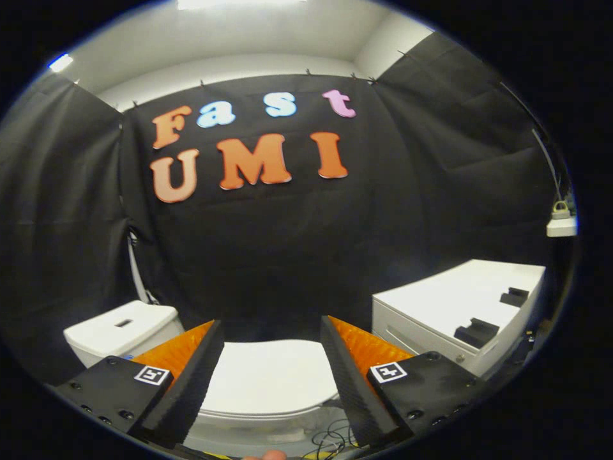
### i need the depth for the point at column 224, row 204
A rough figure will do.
About 107 centimeters from the camera.

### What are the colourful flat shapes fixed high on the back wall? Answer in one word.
Letters

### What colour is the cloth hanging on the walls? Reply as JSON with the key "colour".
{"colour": "black"}

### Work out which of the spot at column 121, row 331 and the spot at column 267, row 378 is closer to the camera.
The spot at column 121, row 331 is closer to the camera.

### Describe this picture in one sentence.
A fisheye view past a gripper's two jaws shows a room hung with dark cloth, with colourful letters on the back wall and white furniture below.

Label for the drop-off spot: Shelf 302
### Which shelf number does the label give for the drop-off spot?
Shelf 302

